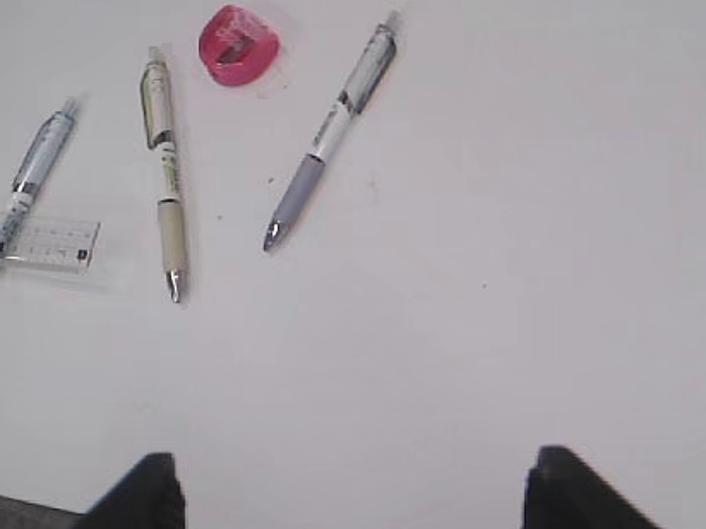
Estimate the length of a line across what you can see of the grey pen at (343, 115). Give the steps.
True span ≈ 14.8 cm
Edge pixels: (267, 250), (398, 19)
Span in pixels = √((398 − 267)² + (250 − 19)²) = 266 px
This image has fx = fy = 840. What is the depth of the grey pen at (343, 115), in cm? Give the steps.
Depth = focal length × true span ÷ span in pixels = 840 × 14.8 ÷ 266 = 46.7 cm
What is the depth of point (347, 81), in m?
0.456
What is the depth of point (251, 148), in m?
0.456
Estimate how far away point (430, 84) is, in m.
0.450
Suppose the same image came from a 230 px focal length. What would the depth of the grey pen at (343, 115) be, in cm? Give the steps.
Depth = focal length × true span ÷ span in pixels = 230 × 14.8 ÷ 266 = 12.8 cm
